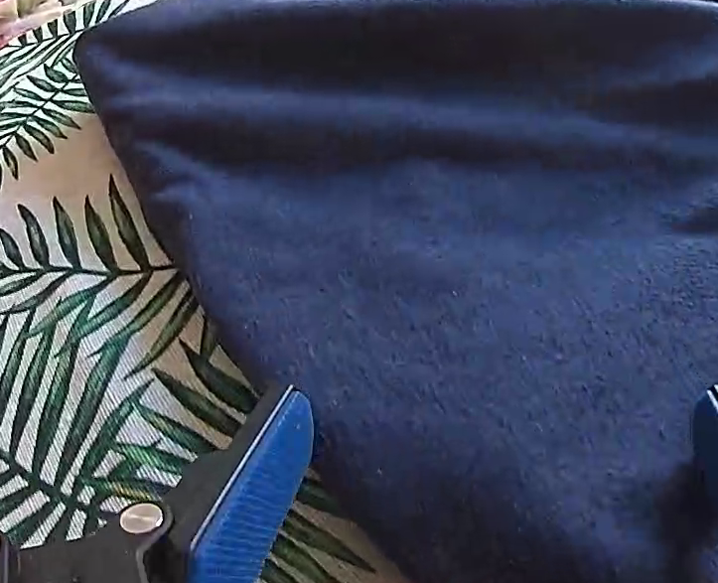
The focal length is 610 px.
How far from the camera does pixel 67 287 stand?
0.578 ft

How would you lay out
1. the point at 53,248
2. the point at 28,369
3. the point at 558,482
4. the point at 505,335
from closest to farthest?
1. the point at 558,482
2. the point at 505,335
3. the point at 28,369
4. the point at 53,248

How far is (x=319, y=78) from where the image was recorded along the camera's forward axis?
7.81 inches

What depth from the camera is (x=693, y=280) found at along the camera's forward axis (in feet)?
0.44

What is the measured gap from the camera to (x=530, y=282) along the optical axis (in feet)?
0.47

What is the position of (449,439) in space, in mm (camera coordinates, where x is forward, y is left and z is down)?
(121, -17, 30)

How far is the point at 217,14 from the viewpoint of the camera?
21.0 cm

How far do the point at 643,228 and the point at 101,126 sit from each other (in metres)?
0.20

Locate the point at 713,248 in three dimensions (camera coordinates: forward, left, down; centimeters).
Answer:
(14.0, -9.1, -1.0)

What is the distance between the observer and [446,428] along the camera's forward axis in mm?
122

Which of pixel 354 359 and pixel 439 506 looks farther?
pixel 354 359

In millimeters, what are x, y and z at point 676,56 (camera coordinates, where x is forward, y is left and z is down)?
(176, -105, -80)

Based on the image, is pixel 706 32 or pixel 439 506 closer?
pixel 439 506

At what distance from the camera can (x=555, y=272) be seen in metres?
0.14

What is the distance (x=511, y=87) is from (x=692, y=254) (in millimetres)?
81

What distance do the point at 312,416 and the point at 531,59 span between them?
0.14 m

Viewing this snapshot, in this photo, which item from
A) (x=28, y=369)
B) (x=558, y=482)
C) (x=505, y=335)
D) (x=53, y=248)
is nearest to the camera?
(x=558, y=482)

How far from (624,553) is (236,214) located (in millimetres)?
131

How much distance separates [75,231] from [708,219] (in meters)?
0.20

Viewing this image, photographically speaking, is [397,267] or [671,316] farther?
[397,267]

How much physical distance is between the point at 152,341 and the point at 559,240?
113 mm

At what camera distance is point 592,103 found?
0.18 metres

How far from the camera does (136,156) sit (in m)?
0.20
